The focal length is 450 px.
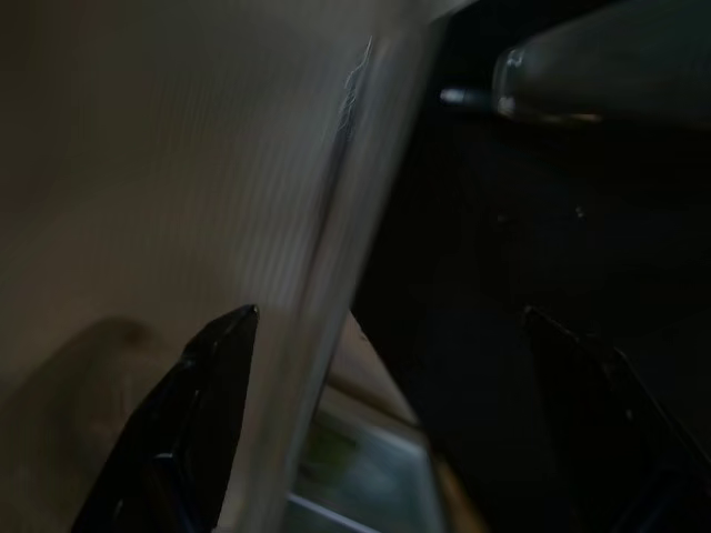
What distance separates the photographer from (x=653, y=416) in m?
0.07

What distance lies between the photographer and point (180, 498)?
6.6cm

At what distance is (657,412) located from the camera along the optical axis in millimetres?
70

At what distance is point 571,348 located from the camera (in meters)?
0.09

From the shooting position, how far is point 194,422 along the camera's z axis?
0.07 m

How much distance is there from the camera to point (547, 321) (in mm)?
106

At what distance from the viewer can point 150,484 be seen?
64 millimetres
